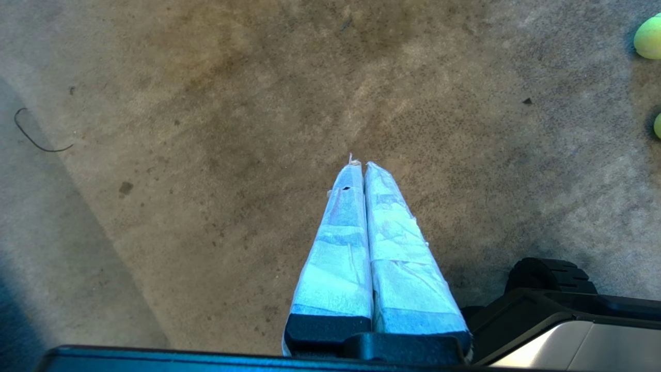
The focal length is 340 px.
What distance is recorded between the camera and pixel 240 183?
1.799 feet

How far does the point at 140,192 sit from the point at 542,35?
697 mm

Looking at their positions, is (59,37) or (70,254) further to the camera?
(70,254)

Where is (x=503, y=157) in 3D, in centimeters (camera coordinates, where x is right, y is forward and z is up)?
(28.2, 54.5, 5.5)

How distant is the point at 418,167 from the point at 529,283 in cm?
24.4

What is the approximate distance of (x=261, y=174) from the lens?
54.7cm

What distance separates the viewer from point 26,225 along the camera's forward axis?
55.6cm

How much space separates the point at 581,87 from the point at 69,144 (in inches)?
32.88

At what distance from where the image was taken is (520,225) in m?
0.56

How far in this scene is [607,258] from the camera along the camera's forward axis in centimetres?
56.3

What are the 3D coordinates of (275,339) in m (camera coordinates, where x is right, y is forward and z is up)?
(-0.095, 0.574, -0.257)

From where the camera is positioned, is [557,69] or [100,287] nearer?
[557,69]

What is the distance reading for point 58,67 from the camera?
1.740ft

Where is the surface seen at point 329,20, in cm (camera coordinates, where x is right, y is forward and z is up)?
(-0.2, 52.3, 26.6)

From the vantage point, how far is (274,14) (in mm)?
522

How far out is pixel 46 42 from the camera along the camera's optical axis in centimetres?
52.7

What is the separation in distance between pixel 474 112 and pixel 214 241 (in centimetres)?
47.6

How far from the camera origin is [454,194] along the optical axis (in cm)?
55.1

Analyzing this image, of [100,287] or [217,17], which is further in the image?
[100,287]

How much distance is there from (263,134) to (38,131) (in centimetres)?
36.6

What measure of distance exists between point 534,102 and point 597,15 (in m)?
0.16
